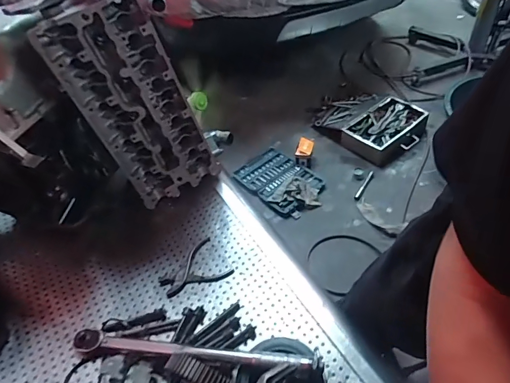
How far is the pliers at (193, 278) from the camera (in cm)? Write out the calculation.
Edge pixels: (158, 280), (210, 240)
Actual size parallel to the image plane ~ 13.9 cm
Size in pixels = sqrt((210 - 158)**2 + (280 - 240)**2) = 66 px
Focal length ~ 390 px
Distance from the camera = focal length * actual size / size in pixels = 390 * 13.9 / 66 = 82.1 cm
